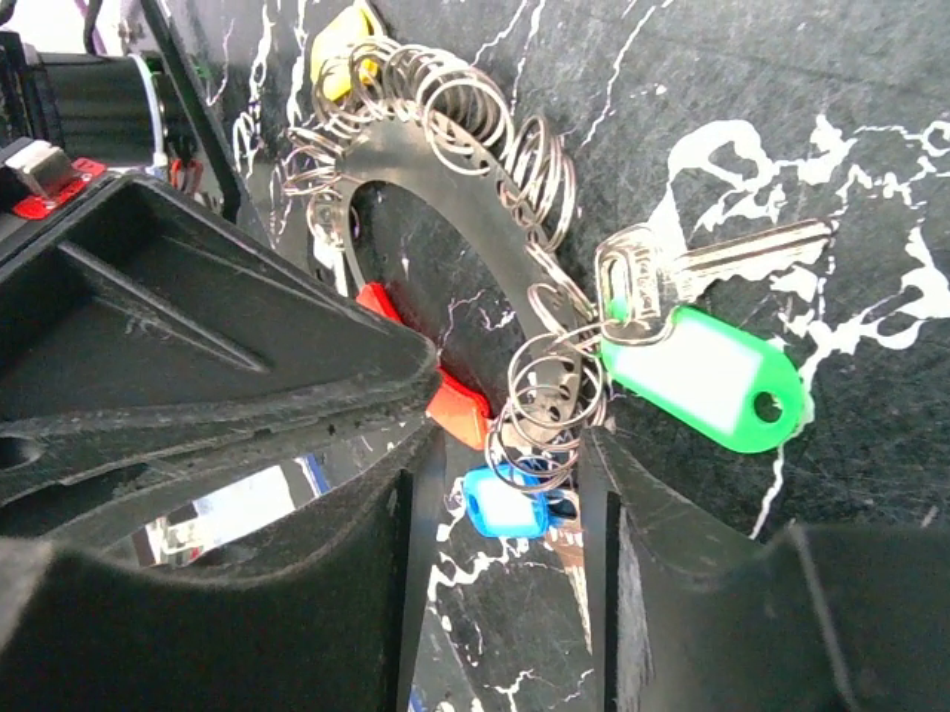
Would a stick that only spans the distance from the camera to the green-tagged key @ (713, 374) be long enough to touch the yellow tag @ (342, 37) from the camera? no
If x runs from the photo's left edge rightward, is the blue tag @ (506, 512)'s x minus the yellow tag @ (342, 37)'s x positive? yes
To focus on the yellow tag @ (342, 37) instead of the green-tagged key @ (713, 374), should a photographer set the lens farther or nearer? farther
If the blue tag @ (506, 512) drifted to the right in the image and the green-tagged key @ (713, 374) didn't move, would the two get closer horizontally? yes
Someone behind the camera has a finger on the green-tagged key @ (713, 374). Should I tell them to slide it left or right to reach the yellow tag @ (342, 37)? left
